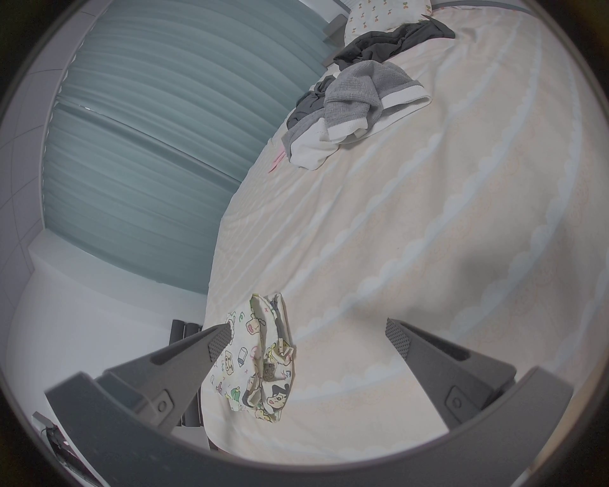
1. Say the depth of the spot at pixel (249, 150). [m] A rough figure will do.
1.27
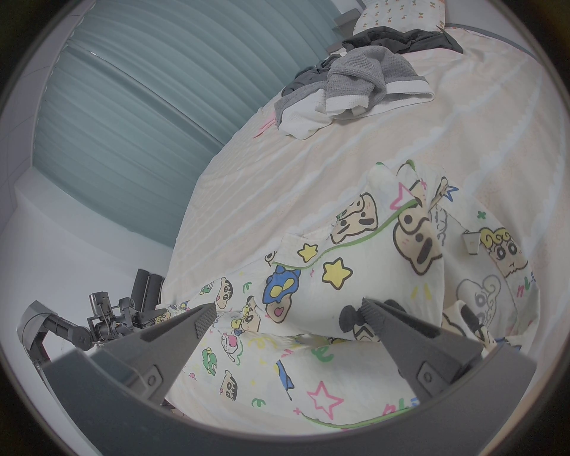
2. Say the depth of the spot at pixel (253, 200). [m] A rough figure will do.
0.32
